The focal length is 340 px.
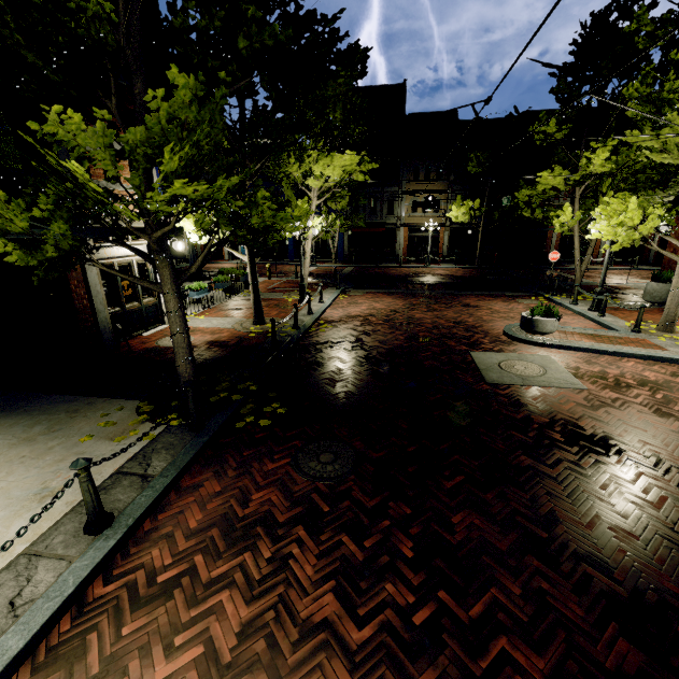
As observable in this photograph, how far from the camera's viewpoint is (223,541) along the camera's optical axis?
3.84 m

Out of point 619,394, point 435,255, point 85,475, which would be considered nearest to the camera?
point 85,475

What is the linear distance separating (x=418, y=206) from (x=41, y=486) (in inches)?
1014

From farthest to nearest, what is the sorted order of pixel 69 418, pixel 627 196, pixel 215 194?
1. pixel 627 196
2. pixel 69 418
3. pixel 215 194

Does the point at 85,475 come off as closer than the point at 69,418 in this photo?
Yes

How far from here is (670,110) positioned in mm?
9323

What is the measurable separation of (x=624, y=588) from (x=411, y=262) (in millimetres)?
30525

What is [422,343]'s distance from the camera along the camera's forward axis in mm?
10198

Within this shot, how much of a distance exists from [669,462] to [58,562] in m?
7.85

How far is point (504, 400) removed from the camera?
6.85 metres

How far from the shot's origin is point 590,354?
9.25 m

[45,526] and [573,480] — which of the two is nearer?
[45,526]

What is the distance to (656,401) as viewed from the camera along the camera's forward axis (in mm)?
6753

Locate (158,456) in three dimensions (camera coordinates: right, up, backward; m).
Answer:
(-2.65, -1.71, -5.05)

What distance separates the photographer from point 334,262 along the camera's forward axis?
30765mm

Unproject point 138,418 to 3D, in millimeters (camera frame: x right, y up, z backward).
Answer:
(-3545, -1380, -6083)

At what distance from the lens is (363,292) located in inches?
717

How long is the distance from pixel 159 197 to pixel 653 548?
6727mm

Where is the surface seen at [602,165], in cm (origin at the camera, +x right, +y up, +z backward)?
(993, 660, -1299)

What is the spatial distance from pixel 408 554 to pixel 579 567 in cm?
173

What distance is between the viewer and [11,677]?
2688mm

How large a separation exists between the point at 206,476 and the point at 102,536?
4.35 ft

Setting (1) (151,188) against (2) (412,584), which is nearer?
(2) (412,584)
